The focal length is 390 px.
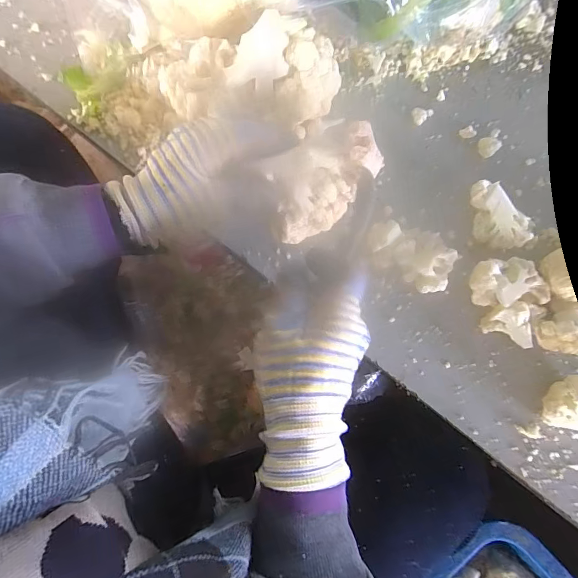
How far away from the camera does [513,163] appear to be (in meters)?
0.36

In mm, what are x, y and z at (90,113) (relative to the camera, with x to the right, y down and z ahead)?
(-187, -165, 370)

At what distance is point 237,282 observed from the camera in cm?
63.5

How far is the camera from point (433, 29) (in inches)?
13.12

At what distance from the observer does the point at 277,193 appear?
295 millimetres

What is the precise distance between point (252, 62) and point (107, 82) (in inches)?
6.23

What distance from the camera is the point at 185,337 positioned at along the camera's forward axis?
1.937 ft

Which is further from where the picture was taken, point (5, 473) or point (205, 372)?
point (205, 372)

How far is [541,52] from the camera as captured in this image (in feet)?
1.27

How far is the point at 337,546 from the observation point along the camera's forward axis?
0.21m

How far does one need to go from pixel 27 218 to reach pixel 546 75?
46.7 cm

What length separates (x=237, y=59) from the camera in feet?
1.03

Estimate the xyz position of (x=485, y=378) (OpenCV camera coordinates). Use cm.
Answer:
(16.4, 7.5, 32.6)

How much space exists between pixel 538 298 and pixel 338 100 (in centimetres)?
25.5

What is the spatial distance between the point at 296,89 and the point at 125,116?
0.544 feet

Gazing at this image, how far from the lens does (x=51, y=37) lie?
395mm

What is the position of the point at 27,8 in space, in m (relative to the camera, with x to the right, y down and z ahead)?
(-0.268, -0.288, 0.402)

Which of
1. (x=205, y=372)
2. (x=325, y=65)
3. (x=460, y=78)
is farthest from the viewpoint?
(x=205, y=372)

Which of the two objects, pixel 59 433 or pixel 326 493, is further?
pixel 326 493

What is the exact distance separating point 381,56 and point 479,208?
0.18 metres

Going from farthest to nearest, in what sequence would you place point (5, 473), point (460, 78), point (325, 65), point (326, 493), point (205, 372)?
point (205, 372), point (460, 78), point (325, 65), point (326, 493), point (5, 473)

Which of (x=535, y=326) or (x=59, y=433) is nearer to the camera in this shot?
(x=59, y=433)

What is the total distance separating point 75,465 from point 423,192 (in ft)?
1.09
